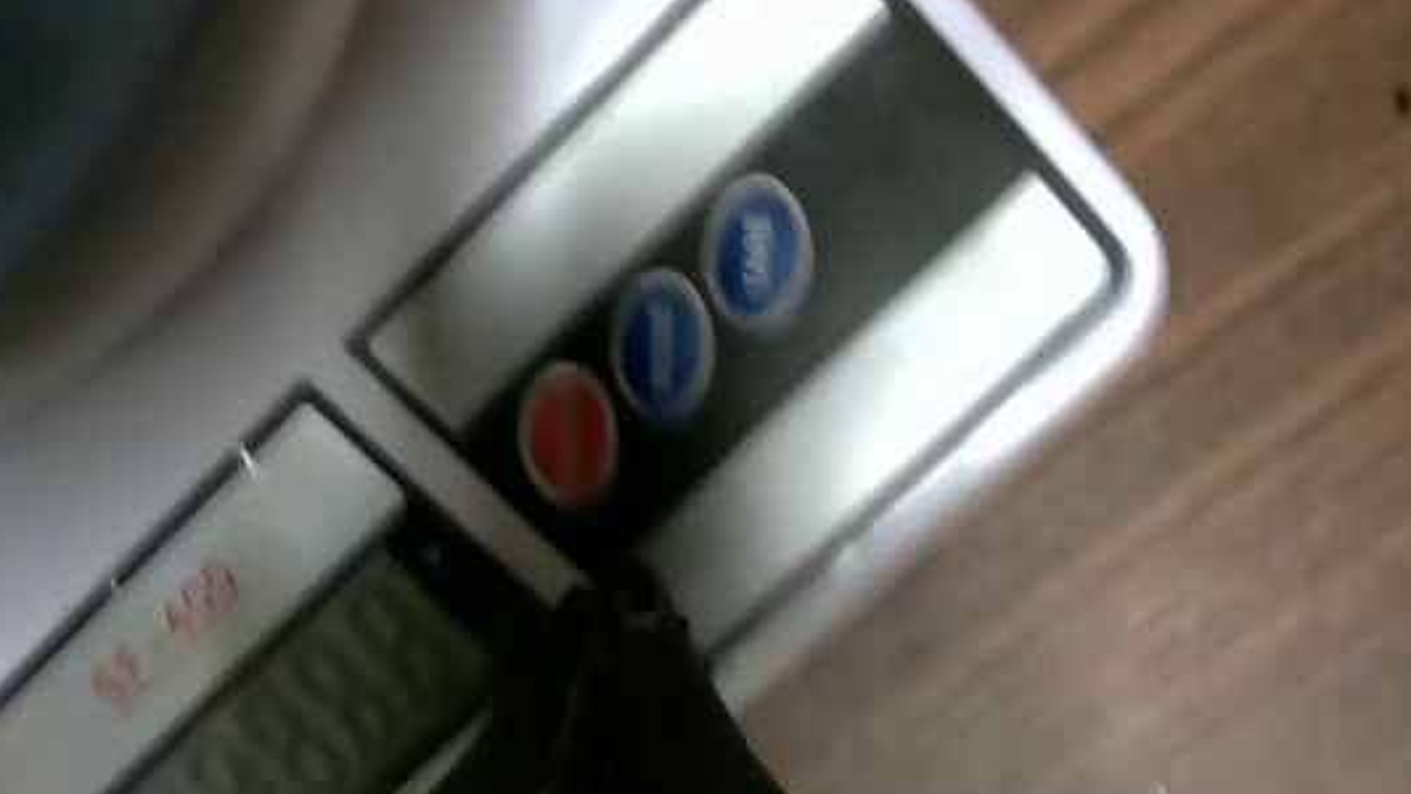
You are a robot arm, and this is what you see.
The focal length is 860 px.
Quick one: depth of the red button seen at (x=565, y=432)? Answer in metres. Maybe 0.096 m.
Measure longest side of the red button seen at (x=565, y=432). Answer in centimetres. Somewhere around 1.7 cm.
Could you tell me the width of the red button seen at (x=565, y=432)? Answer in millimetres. Around 11 mm across.
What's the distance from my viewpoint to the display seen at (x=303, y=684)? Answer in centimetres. About 10.1 cm.
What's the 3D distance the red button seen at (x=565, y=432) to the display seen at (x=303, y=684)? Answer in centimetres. Just about 4.4 cm.
